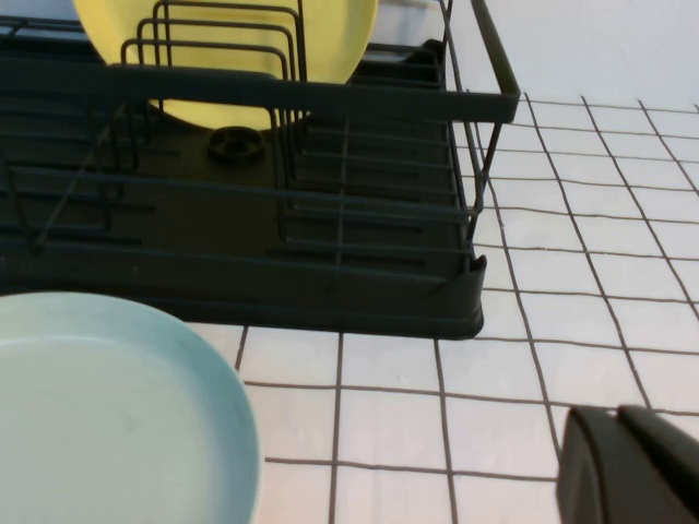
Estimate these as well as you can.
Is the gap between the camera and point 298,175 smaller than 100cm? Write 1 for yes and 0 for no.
1

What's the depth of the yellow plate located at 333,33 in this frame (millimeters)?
445mm

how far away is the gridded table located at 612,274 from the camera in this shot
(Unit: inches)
15.5in

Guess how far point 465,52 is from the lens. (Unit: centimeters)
57.2cm

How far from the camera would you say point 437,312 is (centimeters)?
33.9cm

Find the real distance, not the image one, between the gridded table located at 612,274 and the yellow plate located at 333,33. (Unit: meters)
0.237m

